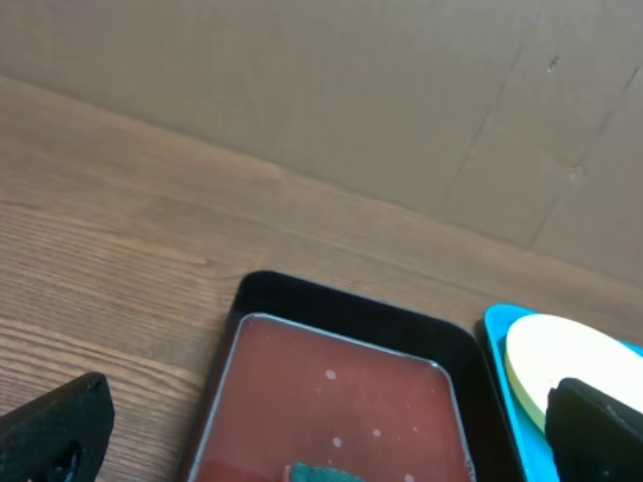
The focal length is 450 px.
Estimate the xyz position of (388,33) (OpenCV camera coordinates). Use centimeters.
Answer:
(8.0, -24.5, 52.8)

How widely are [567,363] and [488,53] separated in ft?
1.176

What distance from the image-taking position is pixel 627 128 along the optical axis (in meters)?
0.555

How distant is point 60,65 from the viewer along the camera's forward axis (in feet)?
1.896

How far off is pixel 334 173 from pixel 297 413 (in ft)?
1.276

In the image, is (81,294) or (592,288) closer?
(81,294)

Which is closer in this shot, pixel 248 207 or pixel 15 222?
pixel 15 222

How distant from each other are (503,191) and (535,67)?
0.531ft

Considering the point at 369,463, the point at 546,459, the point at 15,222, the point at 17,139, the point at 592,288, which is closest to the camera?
the point at 369,463

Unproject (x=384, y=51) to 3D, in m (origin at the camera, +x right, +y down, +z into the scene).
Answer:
(0.076, -0.227, 0.537)

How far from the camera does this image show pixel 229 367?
11.80 inches

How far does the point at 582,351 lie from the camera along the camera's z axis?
0.434 meters

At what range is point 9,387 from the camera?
0.247 meters

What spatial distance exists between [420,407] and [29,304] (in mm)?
274

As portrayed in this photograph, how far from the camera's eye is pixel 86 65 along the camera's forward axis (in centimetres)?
57.5

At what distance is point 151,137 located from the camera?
56.0 centimetres

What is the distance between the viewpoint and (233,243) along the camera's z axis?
1.400 ft

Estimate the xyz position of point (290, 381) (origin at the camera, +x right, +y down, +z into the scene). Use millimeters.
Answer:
(-21, 95, 305)

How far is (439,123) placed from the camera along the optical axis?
57.3 cm

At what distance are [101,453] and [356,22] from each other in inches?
20.98

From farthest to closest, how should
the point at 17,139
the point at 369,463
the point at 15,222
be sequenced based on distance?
1. the point at 17,139
2. the point at 15,222
3. the point at 369,463

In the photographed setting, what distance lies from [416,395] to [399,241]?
0.235 metres
